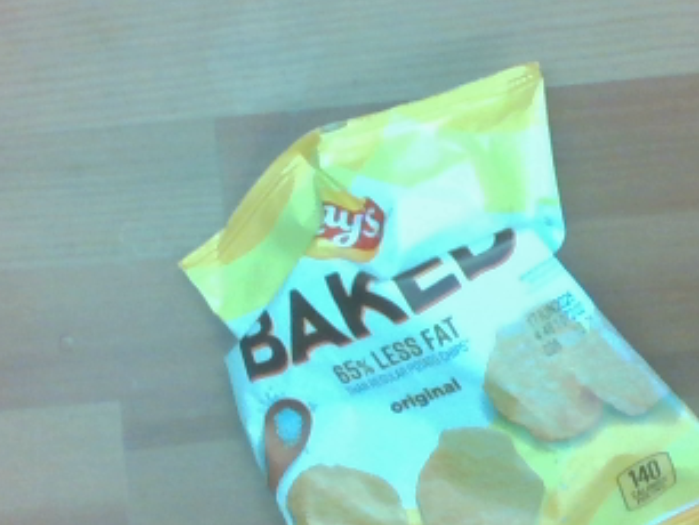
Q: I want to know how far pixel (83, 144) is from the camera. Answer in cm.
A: ~47.0 cm
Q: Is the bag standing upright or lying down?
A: It is lying down, with its top end creased and bent.
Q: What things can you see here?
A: I can see a bag of chips and the wood-patterned surface under it.
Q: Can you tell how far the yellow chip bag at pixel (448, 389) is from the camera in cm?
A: ~43.4 cm
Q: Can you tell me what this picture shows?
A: A bag of Lay's Baked original chips with a crumpled top lies on a wood-patterned surface.
